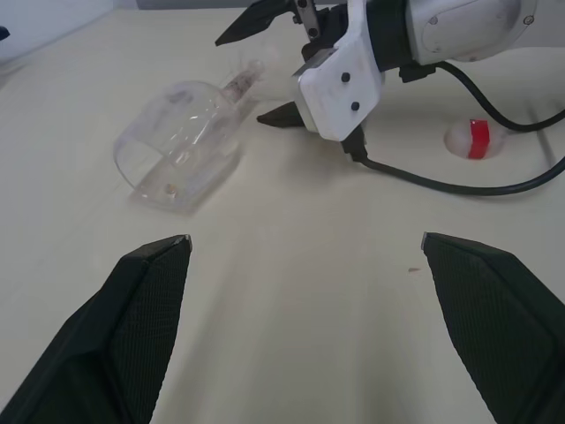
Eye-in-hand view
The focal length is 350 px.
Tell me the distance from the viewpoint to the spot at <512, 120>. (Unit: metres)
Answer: 0.276 m.
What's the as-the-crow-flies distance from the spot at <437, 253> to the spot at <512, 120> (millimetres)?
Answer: 243 mm.
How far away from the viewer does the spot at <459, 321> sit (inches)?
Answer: 3.3 in.
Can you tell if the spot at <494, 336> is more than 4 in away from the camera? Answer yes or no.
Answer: No.
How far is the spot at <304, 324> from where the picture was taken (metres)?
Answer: 0.182 m.
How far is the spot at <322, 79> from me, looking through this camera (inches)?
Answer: 7.5 in.
